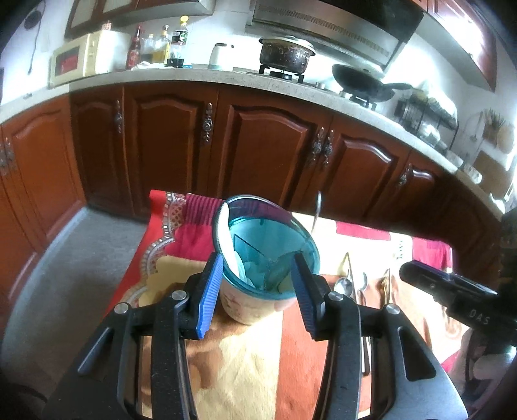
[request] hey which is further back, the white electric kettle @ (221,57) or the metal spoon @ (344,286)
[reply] white electric kettle
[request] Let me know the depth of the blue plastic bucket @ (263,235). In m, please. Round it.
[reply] 0.25
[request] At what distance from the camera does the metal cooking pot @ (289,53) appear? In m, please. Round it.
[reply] 0.60
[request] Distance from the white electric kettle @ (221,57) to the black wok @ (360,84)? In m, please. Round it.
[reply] 0.61
